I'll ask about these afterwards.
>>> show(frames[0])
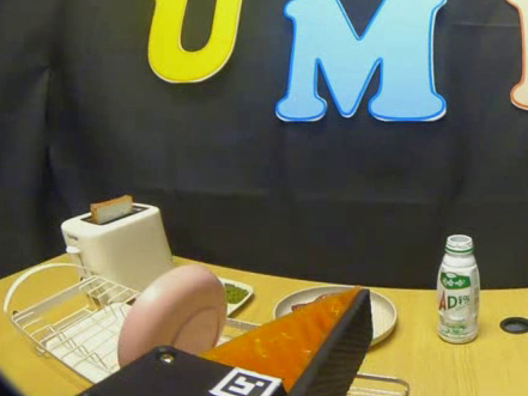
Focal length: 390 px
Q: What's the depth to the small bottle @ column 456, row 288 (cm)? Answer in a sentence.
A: Along the camera's viewing axis, the small bottle @ column 456, row 288 is 46 cm out.
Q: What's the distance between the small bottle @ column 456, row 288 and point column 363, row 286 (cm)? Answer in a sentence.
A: The small bottle @ column 456, row 288 and point column 363, row 286 sit about 32 cm from each other.
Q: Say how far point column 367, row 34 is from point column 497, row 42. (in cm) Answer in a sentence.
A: The distance separating point column 367, row 34 and point column 497, row 42 is roughly 25 cm.
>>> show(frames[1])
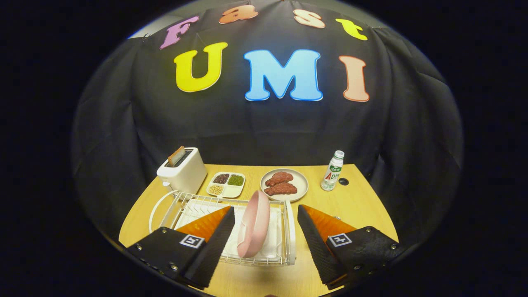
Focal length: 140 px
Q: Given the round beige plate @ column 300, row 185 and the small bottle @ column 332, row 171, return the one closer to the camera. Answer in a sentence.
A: In this photo, of the round beige plate @ column 300, row 185 and the small bottle @ column 332, row 171, the one closer to the camera is the small bottle.
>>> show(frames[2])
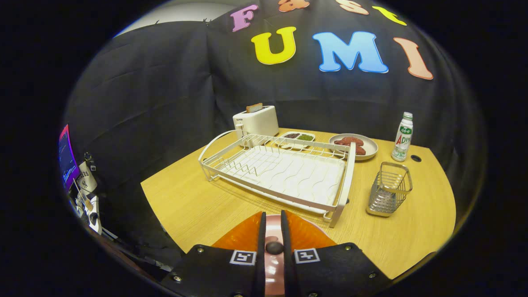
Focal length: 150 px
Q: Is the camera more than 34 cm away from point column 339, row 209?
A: No
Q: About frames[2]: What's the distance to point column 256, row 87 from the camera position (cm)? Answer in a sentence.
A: The distance from the camera to point column 256, row 87 is 83 cm.
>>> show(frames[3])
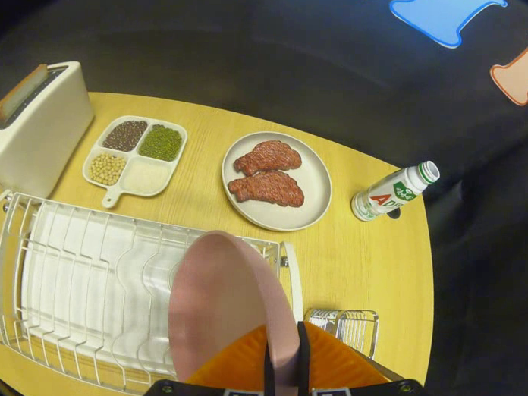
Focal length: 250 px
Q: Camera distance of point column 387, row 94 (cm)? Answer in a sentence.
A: The range from the camera to point column 387, row 94 is 43 cm.
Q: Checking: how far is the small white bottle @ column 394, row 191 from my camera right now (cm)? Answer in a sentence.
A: Judging by eye, the small white bottle @ column 394, row 191 is 37 cm from the camera.
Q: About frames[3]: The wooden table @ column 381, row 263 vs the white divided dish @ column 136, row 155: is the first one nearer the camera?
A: No
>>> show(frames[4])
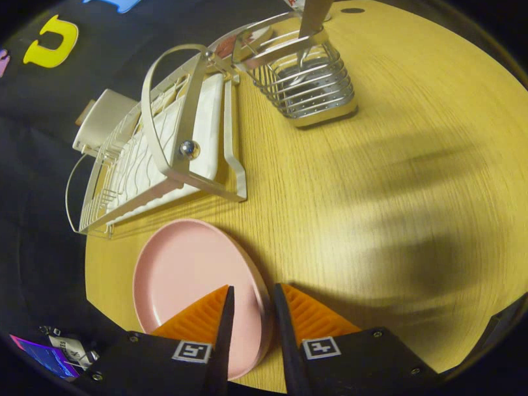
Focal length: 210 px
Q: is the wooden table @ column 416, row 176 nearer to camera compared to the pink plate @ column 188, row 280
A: Yes
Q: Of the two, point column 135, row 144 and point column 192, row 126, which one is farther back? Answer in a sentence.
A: Depth comparison of point column 135, row 144 and point column 192, row 126: the farther is point column 135, row 144.
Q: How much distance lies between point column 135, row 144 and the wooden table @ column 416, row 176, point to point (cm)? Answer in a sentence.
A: A string stretched from point column 135, row 144 to the wooden table @ column 416, row 176 would measure 52 cm.
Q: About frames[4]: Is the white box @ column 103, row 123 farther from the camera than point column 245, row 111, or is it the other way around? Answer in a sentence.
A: Looking at the white box @ column 103, row 123 and point column 245, row 111, the one further back is the white box @ column 103, row 123.
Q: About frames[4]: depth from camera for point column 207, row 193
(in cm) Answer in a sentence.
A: Point column 207, row 193 lies at roughly 25 cm from the camera.
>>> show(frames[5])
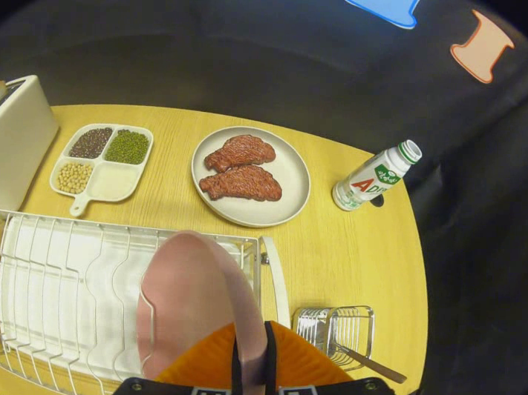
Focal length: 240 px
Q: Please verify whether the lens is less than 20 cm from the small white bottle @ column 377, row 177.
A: No
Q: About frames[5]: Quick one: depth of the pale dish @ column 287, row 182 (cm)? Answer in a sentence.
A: The depth of the pale dish @ column 287, row 182 is 42 cm.
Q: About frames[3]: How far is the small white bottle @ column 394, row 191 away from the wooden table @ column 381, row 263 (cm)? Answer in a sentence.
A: Going straight from the small white bottle @ column 394, row 191 to the wooden table @ column 381, row 263 covers 18 cm.
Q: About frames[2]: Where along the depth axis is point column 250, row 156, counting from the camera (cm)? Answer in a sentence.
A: Relative to the camera, point column 250, row 156 sits at a depth of 55 cm.
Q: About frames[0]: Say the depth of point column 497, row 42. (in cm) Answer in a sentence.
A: In camera coordinates, point column 497, row 42 has a depth of 56 cm.
